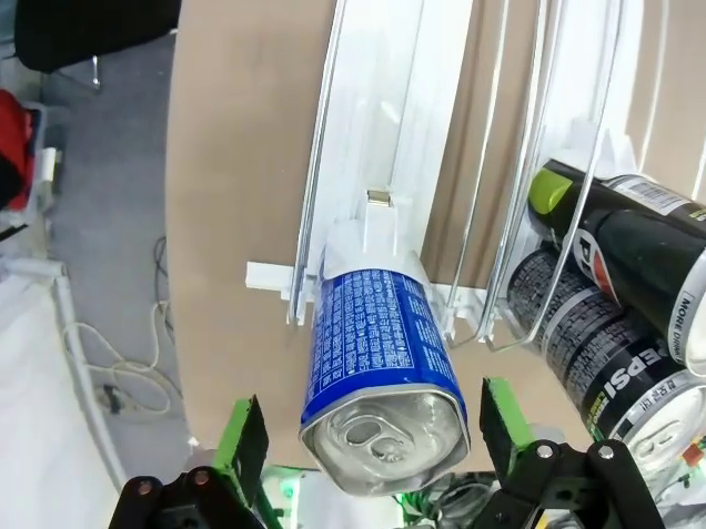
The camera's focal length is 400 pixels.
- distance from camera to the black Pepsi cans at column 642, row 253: 0.12m.
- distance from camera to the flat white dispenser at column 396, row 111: 0.21m.
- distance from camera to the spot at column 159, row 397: 1.41m.
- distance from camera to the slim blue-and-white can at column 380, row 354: 0.12m.
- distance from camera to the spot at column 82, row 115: 1.02m.
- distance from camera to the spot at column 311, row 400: 0.12m.
